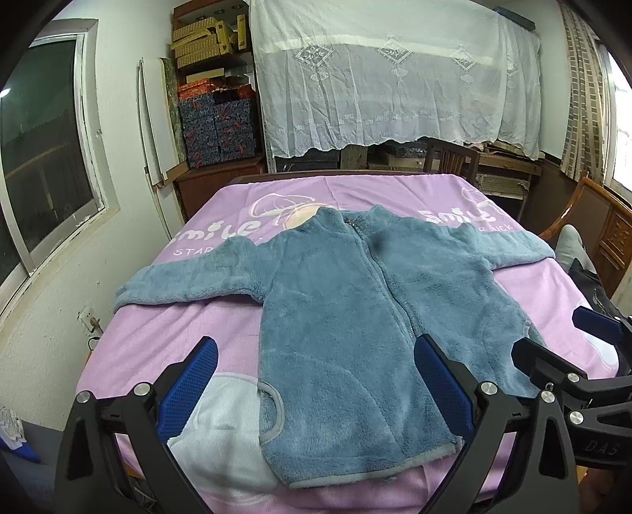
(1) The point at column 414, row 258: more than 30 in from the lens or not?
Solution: No
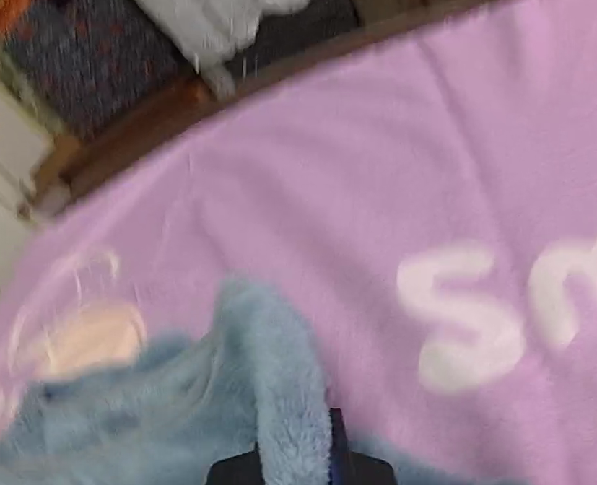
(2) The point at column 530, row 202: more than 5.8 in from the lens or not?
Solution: Yes
